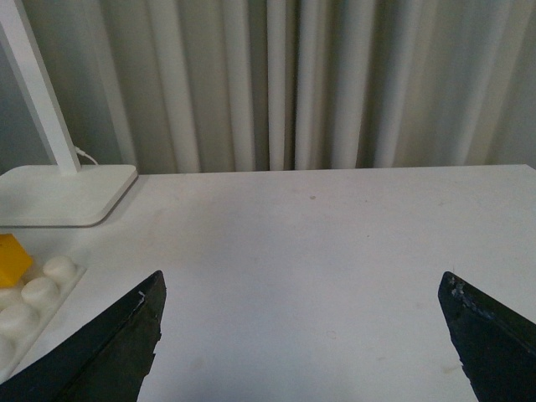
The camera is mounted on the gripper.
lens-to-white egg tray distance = 28.9 cm.
